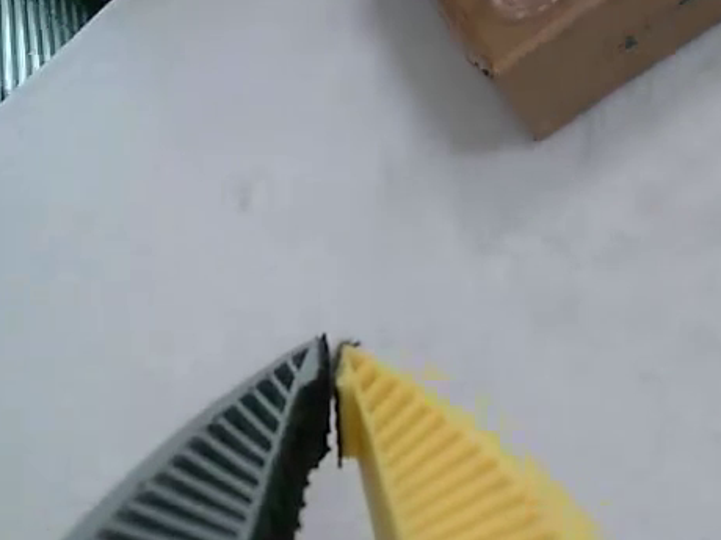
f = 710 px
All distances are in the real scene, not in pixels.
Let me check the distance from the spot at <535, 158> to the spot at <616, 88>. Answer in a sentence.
It comes to 0.040 metres.
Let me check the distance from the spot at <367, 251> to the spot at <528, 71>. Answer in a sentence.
It comes to 0.110 metres.
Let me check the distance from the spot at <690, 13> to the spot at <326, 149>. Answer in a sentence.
It comes to 0.173 metres.
